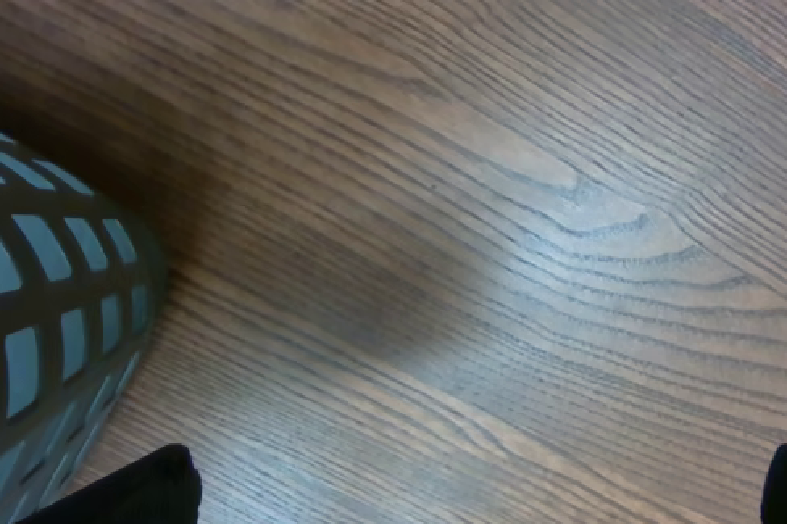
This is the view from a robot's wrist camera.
* **the grey basket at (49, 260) horizontal offset from tool tip:** Left by 106 millimeters
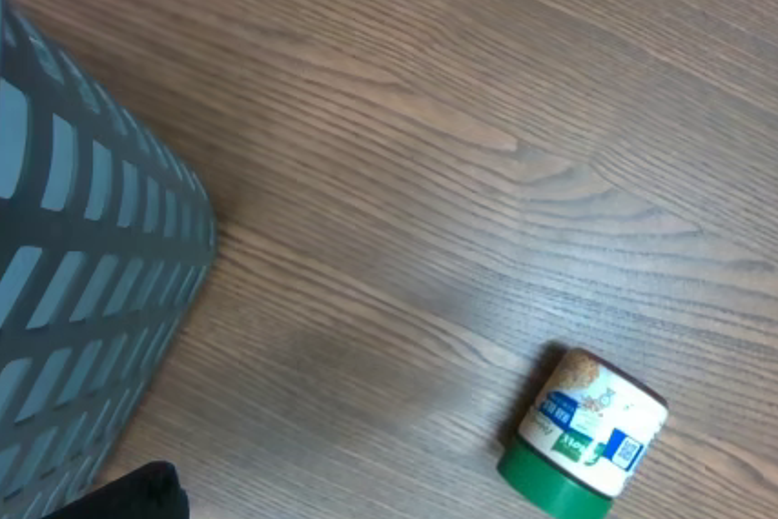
* **the grey basket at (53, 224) horizontal offset from tool tip:** Left by 109 millimeters
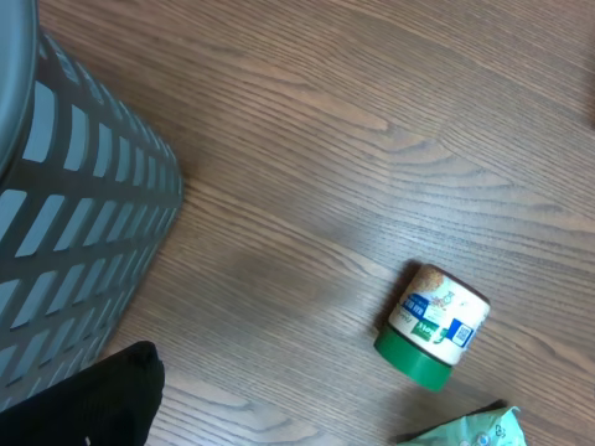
* **the grey slatted plastic basket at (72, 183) horizontal offset from tool tip:** Left by 110 millimeters
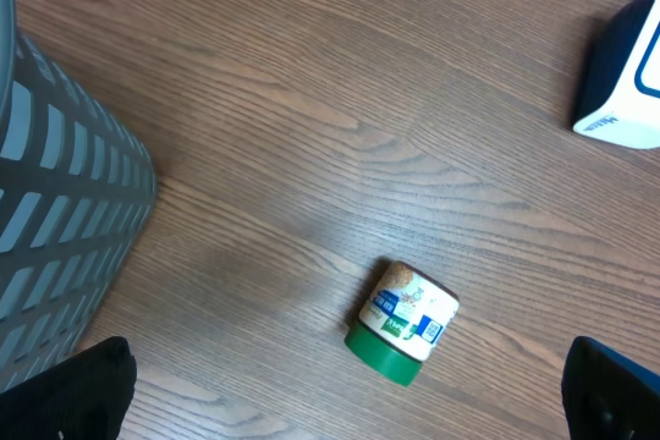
* **the grey basket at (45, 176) horizontal offset from tool tip:** Left by 108 millimeters
